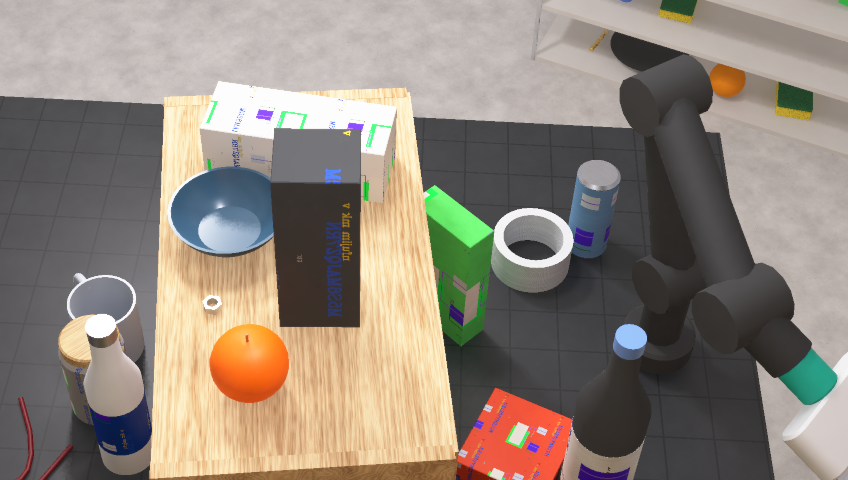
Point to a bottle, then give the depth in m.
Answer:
(116, 400), 1.420 m

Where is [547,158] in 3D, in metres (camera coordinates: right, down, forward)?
(0.169, -0.112, 1.880)

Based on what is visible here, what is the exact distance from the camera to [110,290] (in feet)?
5.31

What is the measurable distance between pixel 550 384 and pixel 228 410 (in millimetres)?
520

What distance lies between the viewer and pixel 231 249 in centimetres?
134.3

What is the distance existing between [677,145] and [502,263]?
37.4 centimetres

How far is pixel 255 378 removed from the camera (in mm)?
1185

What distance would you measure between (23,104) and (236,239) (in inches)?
27.53

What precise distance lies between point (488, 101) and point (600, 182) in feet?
4.13

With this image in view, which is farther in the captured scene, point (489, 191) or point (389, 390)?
point (489, 191)

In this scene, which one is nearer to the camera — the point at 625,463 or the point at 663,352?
the point at 625,463

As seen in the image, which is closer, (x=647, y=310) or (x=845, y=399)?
(x=845, y=399)

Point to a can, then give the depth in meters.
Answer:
[593, 207], 1.685 meters

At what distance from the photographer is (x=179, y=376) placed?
1245mm

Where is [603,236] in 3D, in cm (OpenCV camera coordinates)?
(22.7, -0.4, 173.3)

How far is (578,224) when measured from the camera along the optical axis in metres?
1.72

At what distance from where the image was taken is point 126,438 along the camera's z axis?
4.829 ft

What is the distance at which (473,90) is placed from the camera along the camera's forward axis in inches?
115.09

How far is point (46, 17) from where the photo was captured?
3.03m
